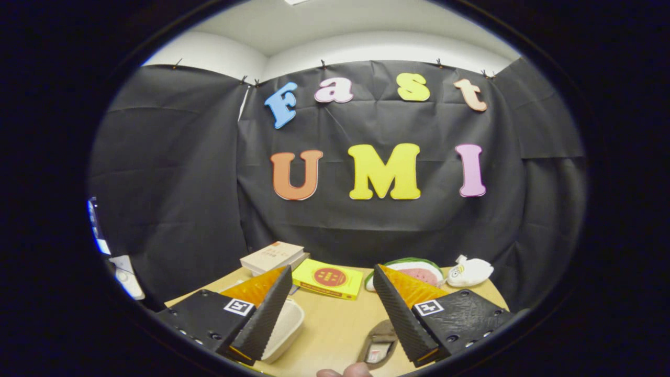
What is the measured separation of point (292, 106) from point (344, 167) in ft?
1.974

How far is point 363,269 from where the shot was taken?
26.78 inches

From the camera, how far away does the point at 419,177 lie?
29.87 inches

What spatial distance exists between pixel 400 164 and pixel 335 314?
779mm

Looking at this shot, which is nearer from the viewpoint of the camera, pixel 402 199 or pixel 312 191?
pixel 402 199

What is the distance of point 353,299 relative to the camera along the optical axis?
0.471 meters

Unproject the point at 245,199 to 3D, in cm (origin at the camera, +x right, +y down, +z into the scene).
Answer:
(-63.0, 6.3, 100.4)

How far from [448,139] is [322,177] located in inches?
28.42

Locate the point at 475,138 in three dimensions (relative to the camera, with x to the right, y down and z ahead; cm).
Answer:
(73.6, -32.8, 64.8)

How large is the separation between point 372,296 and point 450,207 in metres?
0.601

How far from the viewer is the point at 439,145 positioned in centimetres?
72.3

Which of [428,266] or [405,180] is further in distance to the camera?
[405,180]

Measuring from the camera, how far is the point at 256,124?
1.018 m

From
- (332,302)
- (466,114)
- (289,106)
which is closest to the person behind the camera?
(332,302)

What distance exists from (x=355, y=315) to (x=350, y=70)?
141.5 cm

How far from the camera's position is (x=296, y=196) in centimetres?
92.4

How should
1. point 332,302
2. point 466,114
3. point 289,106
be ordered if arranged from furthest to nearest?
point 289,106 → point 466,114 → point 332,302

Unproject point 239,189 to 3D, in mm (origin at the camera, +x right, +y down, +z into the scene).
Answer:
(-683, -13, 1010)

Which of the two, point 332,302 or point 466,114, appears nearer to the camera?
point 332,302

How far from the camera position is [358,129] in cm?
82.5

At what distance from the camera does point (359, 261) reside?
2.719 ft

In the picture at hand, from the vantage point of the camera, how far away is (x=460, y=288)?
41.2cm

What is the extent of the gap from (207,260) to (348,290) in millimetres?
888
